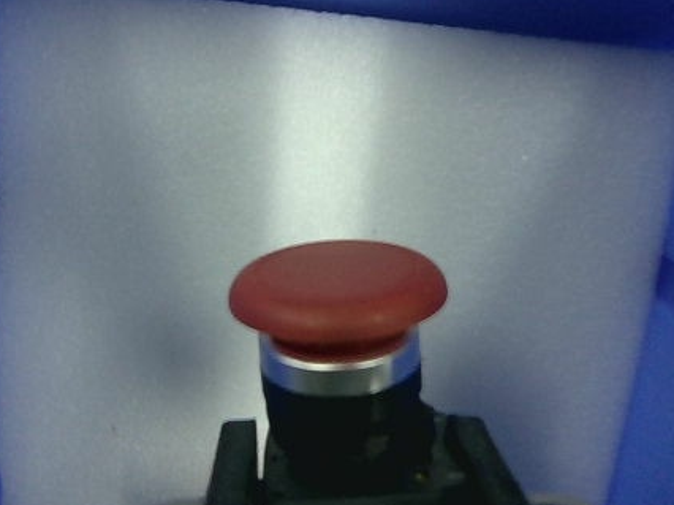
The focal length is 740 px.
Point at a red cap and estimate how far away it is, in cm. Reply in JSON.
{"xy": [331, 301], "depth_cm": 13.0}
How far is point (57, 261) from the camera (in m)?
0.20
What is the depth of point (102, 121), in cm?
18.7
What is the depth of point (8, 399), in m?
0.20
